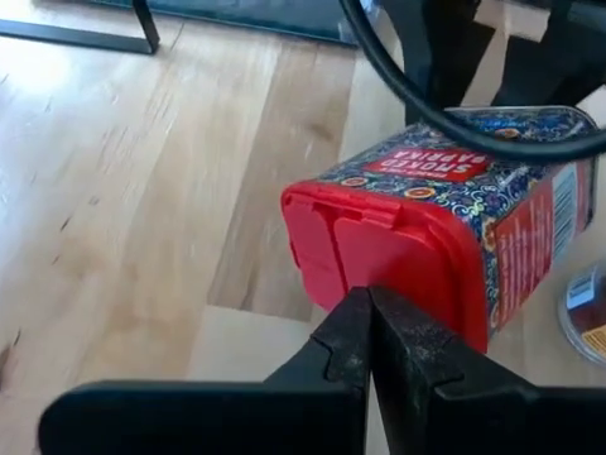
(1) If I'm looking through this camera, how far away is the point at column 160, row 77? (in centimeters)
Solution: ~23.1 centimeters.
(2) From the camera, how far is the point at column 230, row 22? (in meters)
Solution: ~0.250 meters.
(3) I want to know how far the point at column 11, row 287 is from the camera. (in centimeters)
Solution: ~17.8 centimeters.
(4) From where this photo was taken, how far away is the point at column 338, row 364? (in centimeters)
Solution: ~6.3 centimeters.
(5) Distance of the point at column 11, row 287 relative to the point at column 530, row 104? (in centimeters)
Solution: ~21.6 centimeters.
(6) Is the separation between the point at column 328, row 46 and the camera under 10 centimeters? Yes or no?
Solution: No.
